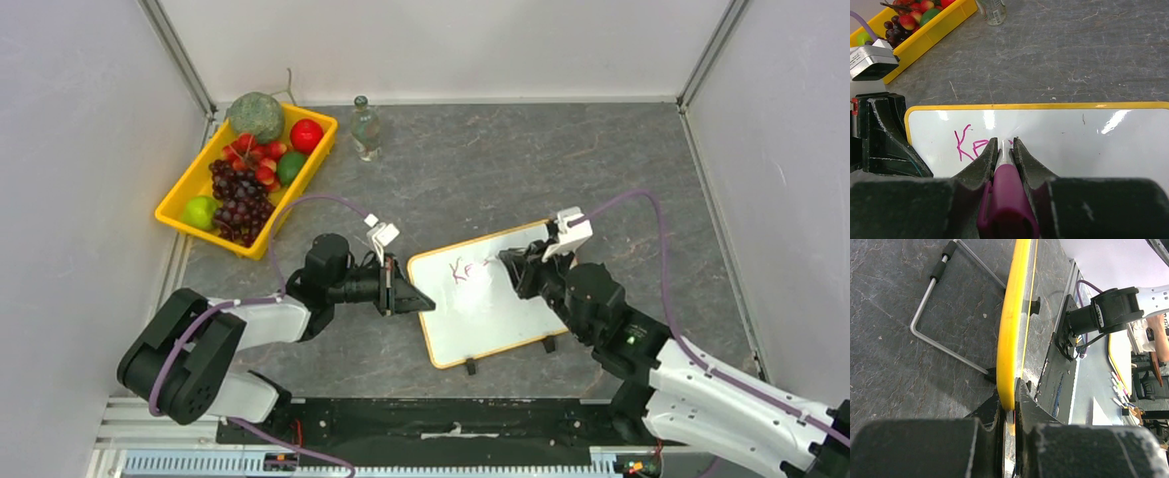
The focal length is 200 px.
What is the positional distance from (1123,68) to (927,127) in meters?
0.350

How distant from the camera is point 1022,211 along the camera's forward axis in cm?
6.2

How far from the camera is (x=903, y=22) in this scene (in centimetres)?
51.9

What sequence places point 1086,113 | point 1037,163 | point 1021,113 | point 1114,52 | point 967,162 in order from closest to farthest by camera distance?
point 1037,163 → point 1086,113 → point 1021,113 → point 967,162 → point 1114,52

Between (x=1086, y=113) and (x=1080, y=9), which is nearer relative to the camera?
(x=1086, y=113)

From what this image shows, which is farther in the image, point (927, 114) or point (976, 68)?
point (976, 68)

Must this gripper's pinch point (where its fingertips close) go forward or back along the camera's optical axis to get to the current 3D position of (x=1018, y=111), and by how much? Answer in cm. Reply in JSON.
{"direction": "forward", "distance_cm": 5.4}

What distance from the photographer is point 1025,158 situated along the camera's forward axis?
0.103 metres

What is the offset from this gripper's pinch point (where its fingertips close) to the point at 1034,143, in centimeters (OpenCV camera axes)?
(3.0, 0.7, 5.6)

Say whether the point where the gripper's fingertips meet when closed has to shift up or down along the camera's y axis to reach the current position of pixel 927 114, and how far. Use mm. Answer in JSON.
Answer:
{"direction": "up", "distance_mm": 25}

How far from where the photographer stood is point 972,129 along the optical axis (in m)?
0.225

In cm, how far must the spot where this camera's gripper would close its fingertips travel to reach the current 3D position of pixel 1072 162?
8.5

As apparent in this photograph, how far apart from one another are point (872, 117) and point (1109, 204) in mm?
270

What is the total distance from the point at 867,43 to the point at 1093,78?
1.890 ft

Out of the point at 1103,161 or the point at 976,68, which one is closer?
the point at 1103,161

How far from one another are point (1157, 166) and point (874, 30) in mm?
786

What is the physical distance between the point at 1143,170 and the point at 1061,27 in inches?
14.96

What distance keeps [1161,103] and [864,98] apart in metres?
0.305

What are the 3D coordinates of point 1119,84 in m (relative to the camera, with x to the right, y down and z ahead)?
(0.198, -0.064, 0.346)

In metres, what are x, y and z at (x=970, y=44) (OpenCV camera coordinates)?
(-0.099, -0.197, 0.511)

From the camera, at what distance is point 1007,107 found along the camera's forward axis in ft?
0.677

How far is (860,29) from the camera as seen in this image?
59.5 cm

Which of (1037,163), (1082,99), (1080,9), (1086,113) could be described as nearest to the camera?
(1037,163)

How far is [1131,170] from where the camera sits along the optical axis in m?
0.180

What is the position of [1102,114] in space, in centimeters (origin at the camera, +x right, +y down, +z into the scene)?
(8.6, -0.5, 17.8)

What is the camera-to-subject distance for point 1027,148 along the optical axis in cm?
20.8

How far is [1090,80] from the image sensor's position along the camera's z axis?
36.6 cm
